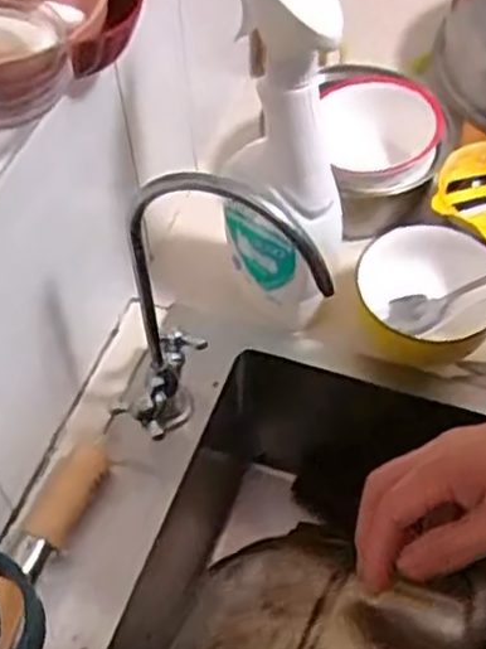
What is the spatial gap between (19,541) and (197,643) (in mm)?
190

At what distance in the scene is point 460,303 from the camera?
646 mm

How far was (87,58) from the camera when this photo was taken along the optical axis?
1.633 feet

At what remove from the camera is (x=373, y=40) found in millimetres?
1074

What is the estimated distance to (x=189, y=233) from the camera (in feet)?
2.500

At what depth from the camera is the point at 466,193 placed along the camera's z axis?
73.7 cm

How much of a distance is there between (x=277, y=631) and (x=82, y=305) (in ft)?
1.195

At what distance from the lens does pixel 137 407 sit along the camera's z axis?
0.591 m

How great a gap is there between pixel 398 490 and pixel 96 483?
0.844 ft

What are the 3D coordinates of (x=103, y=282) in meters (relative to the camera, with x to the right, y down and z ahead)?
(-0.116, -0.033, 0.702)

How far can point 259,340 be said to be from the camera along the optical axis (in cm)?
69.0

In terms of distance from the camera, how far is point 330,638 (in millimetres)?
406

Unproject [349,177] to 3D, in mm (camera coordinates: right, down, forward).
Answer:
(89, -121, 696)

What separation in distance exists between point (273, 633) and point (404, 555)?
0.077 metres

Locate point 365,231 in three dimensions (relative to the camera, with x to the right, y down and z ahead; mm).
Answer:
(111, -82, 745)

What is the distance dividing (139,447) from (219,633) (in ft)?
0.805

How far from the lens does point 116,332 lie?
0.701 meters

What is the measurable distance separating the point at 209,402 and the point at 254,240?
132 millimetres
